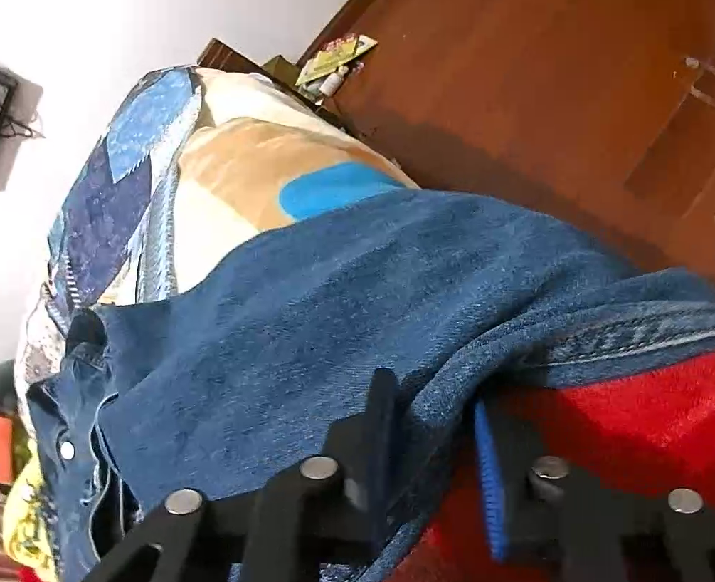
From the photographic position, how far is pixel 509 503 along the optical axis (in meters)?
0.066

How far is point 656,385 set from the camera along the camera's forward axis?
0.089 m

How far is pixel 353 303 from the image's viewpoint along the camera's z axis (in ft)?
0.497

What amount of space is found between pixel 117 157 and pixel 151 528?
72.8 cm

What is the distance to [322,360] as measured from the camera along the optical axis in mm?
144

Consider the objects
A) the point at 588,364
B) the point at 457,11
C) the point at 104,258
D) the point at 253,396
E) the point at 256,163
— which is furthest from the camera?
the point at 457,11

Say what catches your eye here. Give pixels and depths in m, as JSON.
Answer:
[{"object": "denim", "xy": [334, 303], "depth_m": 0.154}]

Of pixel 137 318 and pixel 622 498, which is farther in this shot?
pixel 137 318

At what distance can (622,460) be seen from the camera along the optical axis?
0.271 ft

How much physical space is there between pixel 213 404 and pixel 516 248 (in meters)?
0.125

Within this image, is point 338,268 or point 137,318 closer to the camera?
point 338,268

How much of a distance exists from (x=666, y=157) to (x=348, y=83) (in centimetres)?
97.9

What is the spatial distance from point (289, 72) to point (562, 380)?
4.919ft

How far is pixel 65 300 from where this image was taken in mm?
668

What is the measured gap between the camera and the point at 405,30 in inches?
45.03

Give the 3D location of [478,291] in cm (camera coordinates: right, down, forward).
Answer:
(3.7, 0.0, 13.2)

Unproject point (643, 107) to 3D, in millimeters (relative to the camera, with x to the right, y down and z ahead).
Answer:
(478, -315, 584)

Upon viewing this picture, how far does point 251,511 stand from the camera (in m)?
0.074
